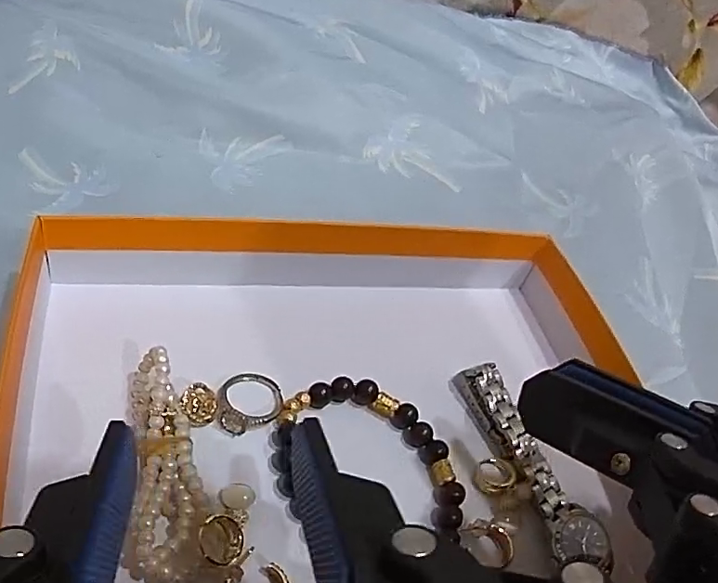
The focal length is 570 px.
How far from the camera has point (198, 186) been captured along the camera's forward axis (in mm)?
246

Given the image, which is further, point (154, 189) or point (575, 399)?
point (154, 189)

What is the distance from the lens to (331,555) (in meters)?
0.086

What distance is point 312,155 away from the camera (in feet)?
0.911

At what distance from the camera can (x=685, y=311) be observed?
0.285 m

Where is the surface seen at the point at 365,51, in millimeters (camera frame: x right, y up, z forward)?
(9, 139, 316)

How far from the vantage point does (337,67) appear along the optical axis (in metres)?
0.303

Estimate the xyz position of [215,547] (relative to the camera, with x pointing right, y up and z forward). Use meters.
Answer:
(-0.035, -0.068, 0.136)

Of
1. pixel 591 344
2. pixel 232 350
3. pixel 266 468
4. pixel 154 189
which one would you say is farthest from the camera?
pixel 154 189

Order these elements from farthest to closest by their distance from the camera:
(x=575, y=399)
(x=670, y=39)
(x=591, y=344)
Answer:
(x=670, y=39) → (x=591, y=344) → (x=575, y=399)

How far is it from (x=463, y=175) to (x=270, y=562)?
8.75 inches

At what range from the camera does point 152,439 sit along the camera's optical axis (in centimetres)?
14.6

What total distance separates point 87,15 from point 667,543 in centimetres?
35.0

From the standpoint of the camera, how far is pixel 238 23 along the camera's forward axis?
11.55 inches

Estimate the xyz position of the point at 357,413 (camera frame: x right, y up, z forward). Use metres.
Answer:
(0.000, -0.040, 0.186)

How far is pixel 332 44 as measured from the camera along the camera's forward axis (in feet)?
1.018

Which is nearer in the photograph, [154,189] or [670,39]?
[154,189]

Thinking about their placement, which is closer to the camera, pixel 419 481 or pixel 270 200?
pixel 419 481

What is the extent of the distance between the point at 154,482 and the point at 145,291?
0.078 m

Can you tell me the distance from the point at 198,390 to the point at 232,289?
5.0 centimetres

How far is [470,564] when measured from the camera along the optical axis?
76 millimetres

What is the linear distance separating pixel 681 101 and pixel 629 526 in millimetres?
480

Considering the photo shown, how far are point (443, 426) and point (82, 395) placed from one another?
120 millimetres
